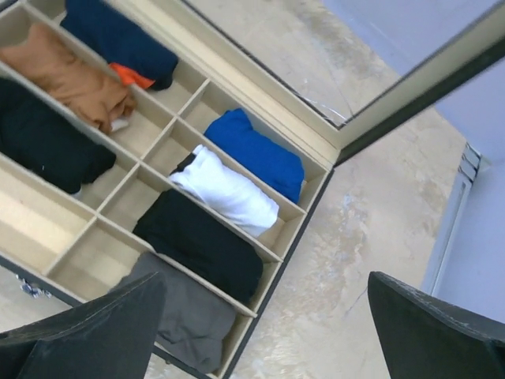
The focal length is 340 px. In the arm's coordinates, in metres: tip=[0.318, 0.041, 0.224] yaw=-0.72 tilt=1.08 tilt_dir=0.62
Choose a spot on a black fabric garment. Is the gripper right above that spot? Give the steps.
Black fabric garment: at (8, 118)
Spot straight below the gripper: (189, 289)
Offset right in the image: about -0.150 m
Offset up in the image: about 0.127 m
Image right, in the arm's axes = (cos(yaw), sin(yaw)) = (cos(-0.72), sin(-0.72)) = (0.752, -0.659)
Image up, in the arm's axes = (-sin(yaw), cos(yaw)) = (0.659, 0.752)
Move = offset right * image right + offset up * image up = -0.150 * (0.752, -0.659) + 0.127 * (0.659, 0.752) = (-0.029, 0.194) m
Target = tip + move = (0.318, 0.041) + (-0.029, 0.194) = (0.289, 0.235) m
Distance to move = sqrt((-0.029)^2 + 0.194^2) = 0.196 m
Lined up (within 0.02 m)? 0.196 >= 0.02, so no
